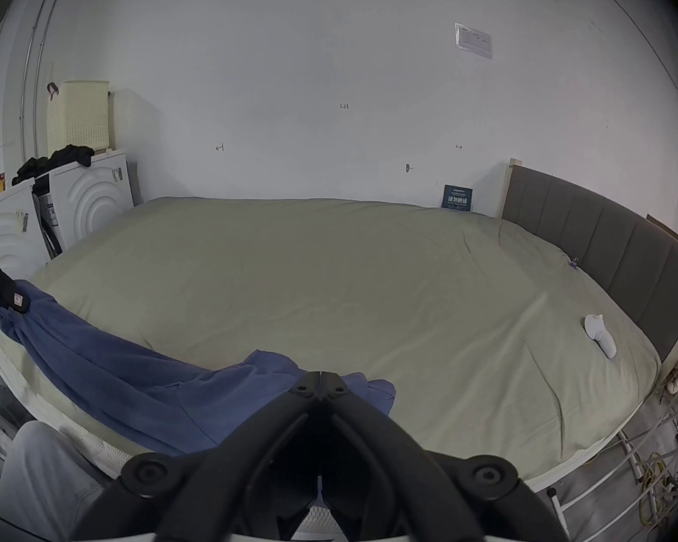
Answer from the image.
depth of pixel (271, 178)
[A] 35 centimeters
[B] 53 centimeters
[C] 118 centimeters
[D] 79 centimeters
C
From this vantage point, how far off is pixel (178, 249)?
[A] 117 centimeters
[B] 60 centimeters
B
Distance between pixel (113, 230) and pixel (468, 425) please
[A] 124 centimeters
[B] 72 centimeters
A
